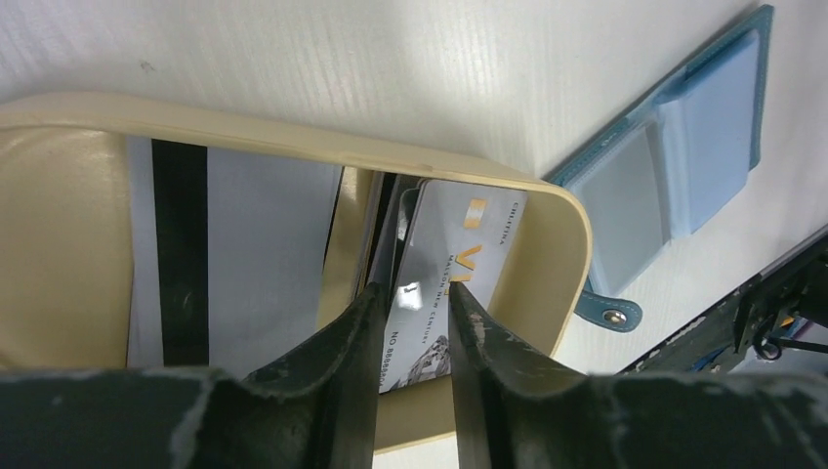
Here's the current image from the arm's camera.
With a tolerance of 14 mm, is the gripper pointed at the pale VIP credit card at <467, 214>? Reply YES or NO.
=> NO.
So is the card holder at <656, 175> left of the fingers, or right of them?
=> Right.
Need to know: does aligning with the tan tray at <64, 178> require a leftward move of the jaws? Reply YES or NO.
=> YES.
At what distance from the camera does the tan tray at <64, 178> appear?
=> 101 mm.
How far does the TCP still need to travel forward to reach the level of the pale VIP credit card at <467, 214>?
=> 16 mm.
How far forward along the gripper's pointing direction does the card holder at <656, 175> sit relative to the gripper's fingertips?
=> 84 mm.
